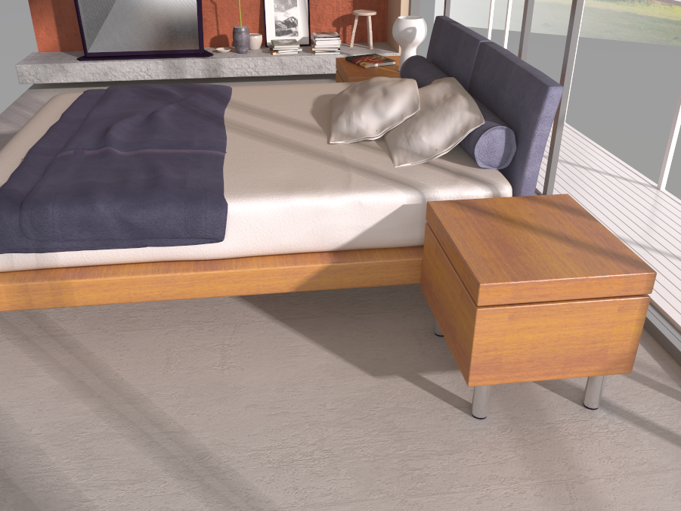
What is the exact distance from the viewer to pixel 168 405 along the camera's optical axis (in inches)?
93.0

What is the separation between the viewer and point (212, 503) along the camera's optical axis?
1983 mm

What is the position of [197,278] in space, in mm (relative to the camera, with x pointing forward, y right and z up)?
(2605, -558, -90)

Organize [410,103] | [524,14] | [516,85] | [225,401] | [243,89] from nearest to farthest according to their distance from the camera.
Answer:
1. [225,401]
2. [516,85]
3. [410,103]
4. [524,14]
5. [243,89]

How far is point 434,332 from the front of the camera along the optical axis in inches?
109

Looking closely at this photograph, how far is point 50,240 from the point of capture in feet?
8.12

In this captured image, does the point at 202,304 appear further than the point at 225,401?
Yes

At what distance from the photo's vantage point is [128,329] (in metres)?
2.77

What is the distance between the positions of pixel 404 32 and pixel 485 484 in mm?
3054

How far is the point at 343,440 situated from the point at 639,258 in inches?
44.0

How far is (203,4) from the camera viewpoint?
6537 millimetres

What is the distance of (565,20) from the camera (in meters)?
21.4

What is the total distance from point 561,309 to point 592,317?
11 cm

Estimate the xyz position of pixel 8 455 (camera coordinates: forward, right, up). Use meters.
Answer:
(2.14, -1.07, -0.64)

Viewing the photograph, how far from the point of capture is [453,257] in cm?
226

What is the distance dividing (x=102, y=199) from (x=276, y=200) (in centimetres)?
65

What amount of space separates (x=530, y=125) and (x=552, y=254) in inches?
29.8

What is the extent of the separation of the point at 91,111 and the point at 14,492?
2.15 metres

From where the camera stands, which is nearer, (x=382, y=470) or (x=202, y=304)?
(x=382, y=470)

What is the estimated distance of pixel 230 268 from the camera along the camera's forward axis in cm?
261

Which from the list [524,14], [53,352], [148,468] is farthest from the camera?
[524,14]

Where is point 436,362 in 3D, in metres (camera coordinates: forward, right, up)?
(2.59, 0.37, -0.41)

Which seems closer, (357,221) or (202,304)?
(357,221)
